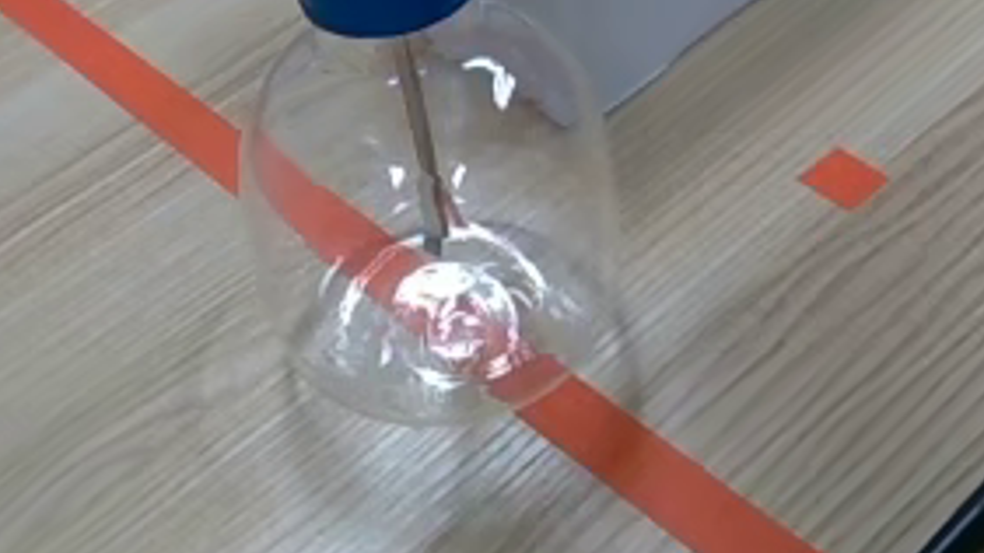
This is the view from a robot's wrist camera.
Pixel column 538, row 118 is 8.1 cm above the tabletop.
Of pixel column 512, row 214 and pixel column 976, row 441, pixel column 512, row 214 is higher.
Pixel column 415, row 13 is 11.4 cm above the tabletop.
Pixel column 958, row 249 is 0.0 cm above the tabletop.
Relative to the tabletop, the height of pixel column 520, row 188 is 6.8 cm.
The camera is 28.6 cm above the tabletop.
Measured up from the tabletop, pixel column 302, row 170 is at 7.5 cm.
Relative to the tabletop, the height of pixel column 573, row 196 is 6.0 cm.
